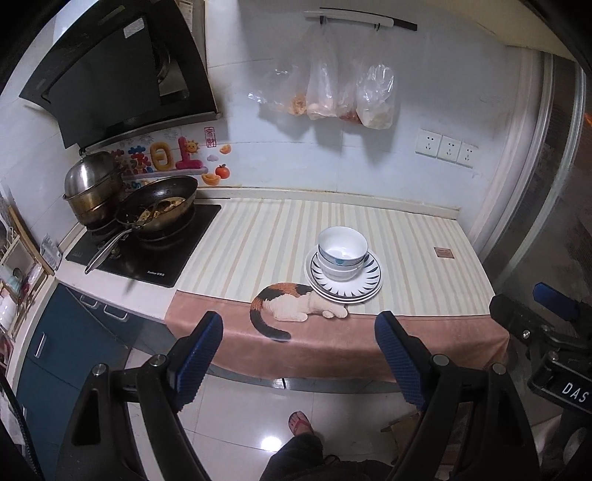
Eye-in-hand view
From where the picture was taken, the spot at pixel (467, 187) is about 69.2 centimetres away.
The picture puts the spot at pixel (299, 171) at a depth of 78.4 centimetres.
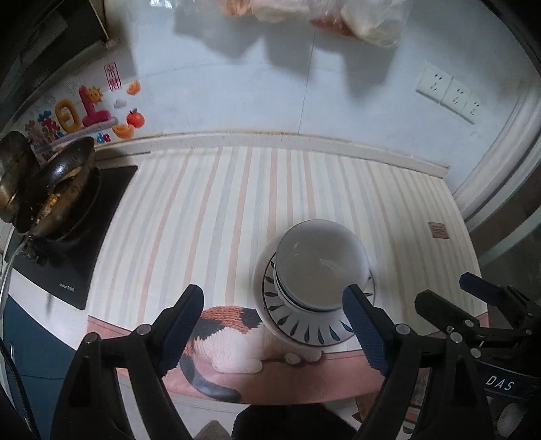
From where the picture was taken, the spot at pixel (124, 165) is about 48.1 centimetres away.
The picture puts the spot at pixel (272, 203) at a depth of 42.8 centimetres.
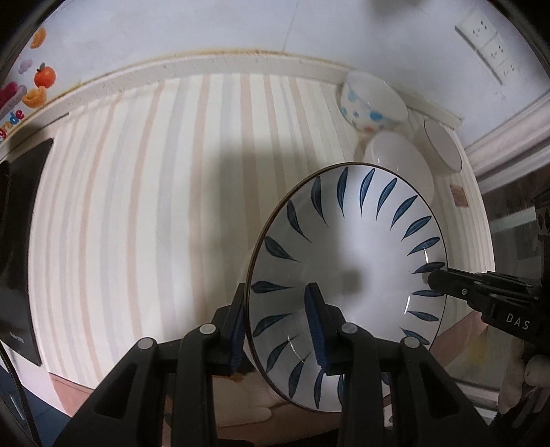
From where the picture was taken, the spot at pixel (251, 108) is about 26.2 centimetres away.
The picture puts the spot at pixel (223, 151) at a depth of 23.8 centimetres.
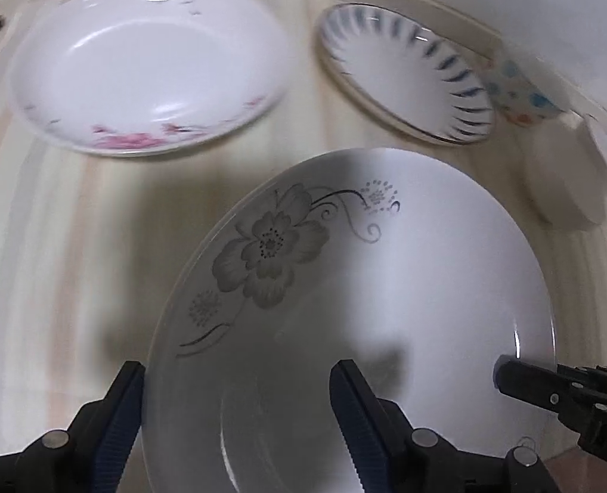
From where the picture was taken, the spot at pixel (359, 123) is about 31.2 centimetres away.
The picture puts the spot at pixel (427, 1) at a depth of 36.0 centimetres.
